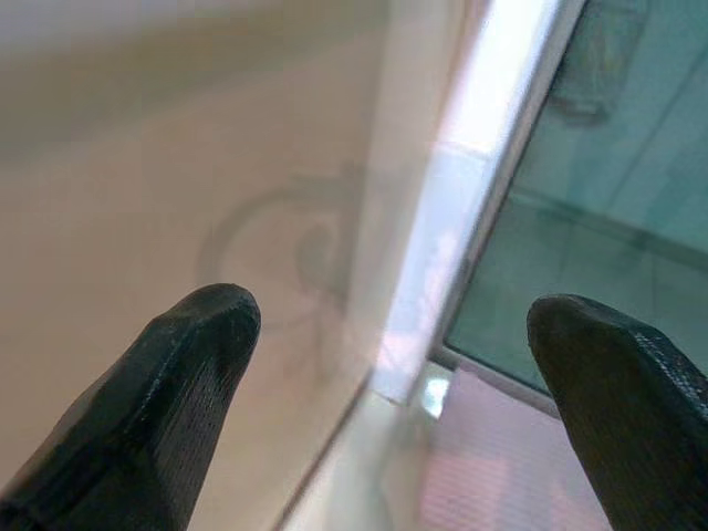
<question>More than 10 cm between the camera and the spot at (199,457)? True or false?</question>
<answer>False.</answer>
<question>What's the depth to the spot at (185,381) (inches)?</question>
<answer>2.6 in.</answer>
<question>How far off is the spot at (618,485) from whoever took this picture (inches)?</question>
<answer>2.8 in.</answer>
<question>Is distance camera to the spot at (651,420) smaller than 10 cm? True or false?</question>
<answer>True.</answer>
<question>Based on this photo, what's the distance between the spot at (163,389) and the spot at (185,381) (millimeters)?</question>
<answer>5 mm.</answer>
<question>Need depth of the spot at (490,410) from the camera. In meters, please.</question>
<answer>0.906 m.</answer>
